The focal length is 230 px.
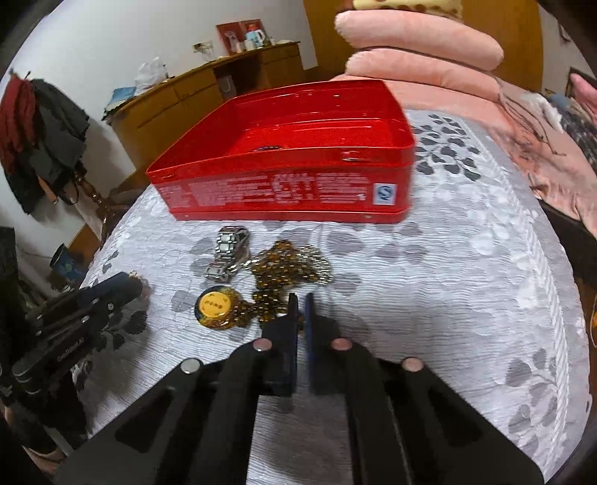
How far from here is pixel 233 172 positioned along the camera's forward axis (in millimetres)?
165

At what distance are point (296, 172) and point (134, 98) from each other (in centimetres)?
167.8

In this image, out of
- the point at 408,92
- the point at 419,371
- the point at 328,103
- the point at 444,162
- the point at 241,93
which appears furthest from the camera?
the point at 241,93

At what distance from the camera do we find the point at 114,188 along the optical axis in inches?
49.96

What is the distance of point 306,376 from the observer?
0.379 ft

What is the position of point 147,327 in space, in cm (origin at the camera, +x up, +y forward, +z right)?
(-6.9, 15.2, -12.7)

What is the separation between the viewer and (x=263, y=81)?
181.2 cm

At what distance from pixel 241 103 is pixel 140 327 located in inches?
13.73

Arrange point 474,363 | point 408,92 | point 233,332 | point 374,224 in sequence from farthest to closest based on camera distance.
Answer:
1. point 408,92
2. point 374,224
3. point 233,332
4. point 474,363

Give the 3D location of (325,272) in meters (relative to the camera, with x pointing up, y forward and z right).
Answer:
(-0.019, 0.157, 0.018)

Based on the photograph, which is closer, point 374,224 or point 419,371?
point 419,371

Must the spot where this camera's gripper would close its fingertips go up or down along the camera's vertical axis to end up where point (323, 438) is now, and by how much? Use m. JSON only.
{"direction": "down", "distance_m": 0.067}

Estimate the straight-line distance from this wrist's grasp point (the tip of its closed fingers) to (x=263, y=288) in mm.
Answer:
36

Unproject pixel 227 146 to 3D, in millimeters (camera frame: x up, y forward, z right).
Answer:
(154, 323, -112)

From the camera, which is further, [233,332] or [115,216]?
[115,216]

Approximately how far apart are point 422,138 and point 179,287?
328 mm

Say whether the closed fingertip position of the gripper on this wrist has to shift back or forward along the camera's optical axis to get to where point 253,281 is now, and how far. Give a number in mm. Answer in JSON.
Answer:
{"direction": "forward", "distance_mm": 34}

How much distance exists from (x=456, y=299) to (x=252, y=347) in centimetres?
12.8

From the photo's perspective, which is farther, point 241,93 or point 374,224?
point 241,93

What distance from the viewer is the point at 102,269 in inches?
8.33

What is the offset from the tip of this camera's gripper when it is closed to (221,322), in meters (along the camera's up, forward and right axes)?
(-0.015, 0.011, -0.053)

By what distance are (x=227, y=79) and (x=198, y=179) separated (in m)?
1.940

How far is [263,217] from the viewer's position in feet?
0.655

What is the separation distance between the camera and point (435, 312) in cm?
12.2

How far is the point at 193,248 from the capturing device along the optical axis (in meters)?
0.198

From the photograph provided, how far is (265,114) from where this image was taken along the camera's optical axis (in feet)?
1.095

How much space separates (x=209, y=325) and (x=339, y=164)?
0.138 m
